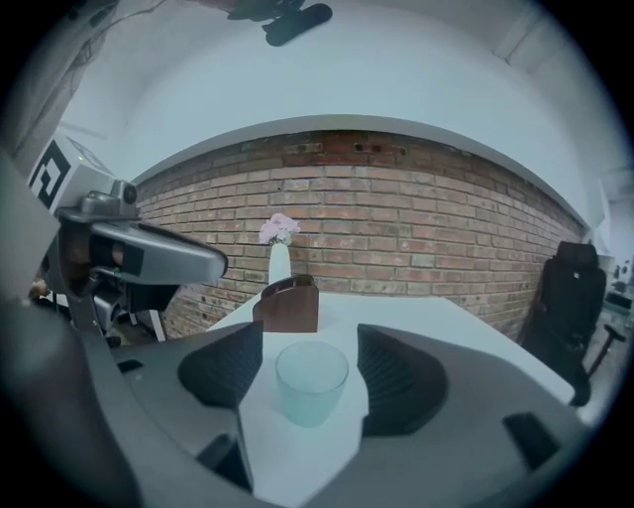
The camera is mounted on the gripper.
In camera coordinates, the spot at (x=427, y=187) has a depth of 50 centimetres.
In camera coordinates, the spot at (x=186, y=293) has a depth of 77 centimetres.
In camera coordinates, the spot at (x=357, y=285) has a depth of 59 centimetres.
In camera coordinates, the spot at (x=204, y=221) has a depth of 70 centimetres.
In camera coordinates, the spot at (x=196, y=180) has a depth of 69 centimetres.
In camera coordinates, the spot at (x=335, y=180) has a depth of 57 centimetres.
